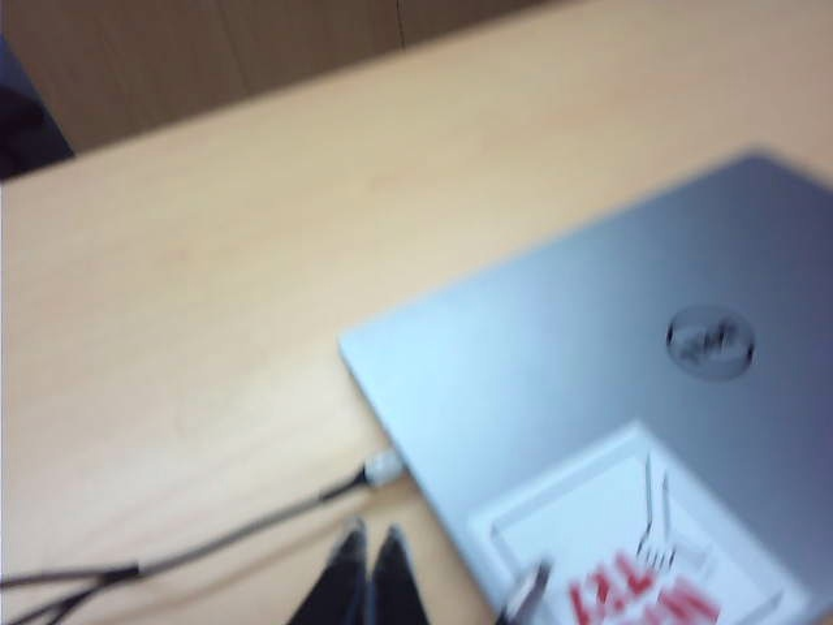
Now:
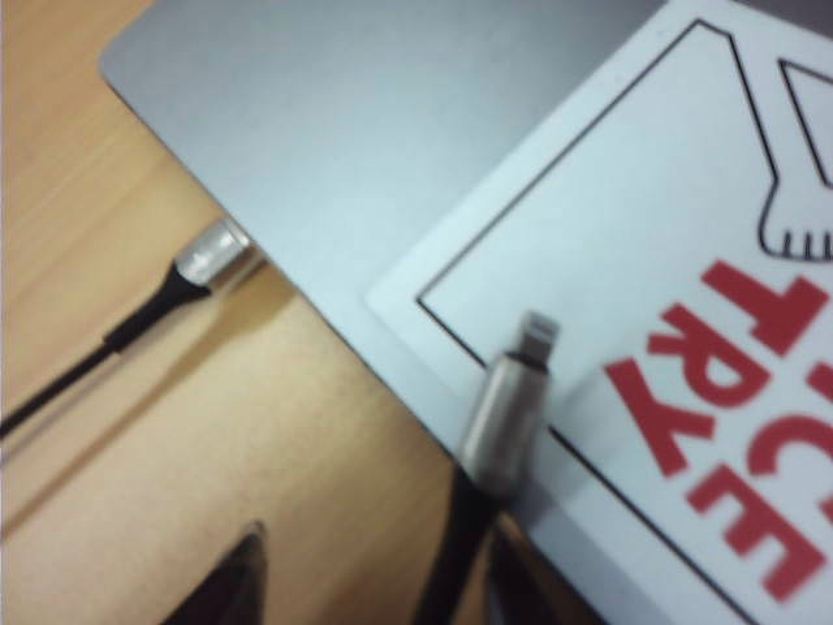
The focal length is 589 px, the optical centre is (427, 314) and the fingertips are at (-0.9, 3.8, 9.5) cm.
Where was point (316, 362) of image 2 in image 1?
[423, 538]
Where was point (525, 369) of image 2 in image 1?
[540, 579]
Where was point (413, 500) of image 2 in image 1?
out of view
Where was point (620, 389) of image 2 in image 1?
[572, 597]
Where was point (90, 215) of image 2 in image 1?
[301, 410]
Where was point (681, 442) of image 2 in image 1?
out of view
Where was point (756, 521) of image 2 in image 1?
out of view
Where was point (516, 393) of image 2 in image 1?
[531, 592]
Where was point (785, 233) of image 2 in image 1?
[648, 551]
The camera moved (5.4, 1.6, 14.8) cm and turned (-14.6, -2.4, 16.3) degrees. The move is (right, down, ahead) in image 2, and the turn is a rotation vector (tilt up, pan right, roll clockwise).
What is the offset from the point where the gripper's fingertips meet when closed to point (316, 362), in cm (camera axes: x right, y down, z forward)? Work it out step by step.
Same point in image 1: (423, 538)
Lens distortion: small
Corrected for the turn = (423, 538) rotated by (14.6, 2.4, -16.3) degrees = (486, 370)
Disparity in x = 486 - 316 = 170 px
Pixels from centre = 486 - 427 = 59 px
Depth = (focal length · move right - pixels from centre · move ahead) / disparity = (589 · 5.4 - 59 · 14.8) / 170 = (3180.6 - 873.2) / 170 = 2307.4 / 170 = 13.6 cm
Right of the camera = (x - centre x) · depth / focal length = (316 - 427) · 13.6 / 589 = -2.6 cm
Down from the camera = (y - centre y) · depth / focal length = (362 - 314) · 13.6 / 589 = 1.1 cm
Offset = (right, down, depth) - fingertips = (-2.6, 1.1, 13.6) - (-0.9, 3.8, 9.5) = (-1.7, -2.7, 4.1) cm
Between the fingers? no
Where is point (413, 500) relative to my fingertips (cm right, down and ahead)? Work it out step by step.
Same point in image 1: out of view, so can't triangulate
Estimated depth ≈ 11.5 cm
Right of the camera = (x - centre x) · depth / focal length = (413 - 427) · 11.5 / 589 = -0.3 cm
Down from the camera = (y - centre y) · depth / focal length = (500 - 314) · 11.5 / 589 = 3.6 cm
Offset = (right, down, depth) - fingertips = (-0.3, 3.6, 11.5) - (-0.9, 3.8, 9.5) = (0.6, -0.2, 2.0) cm
Between the fingers? no
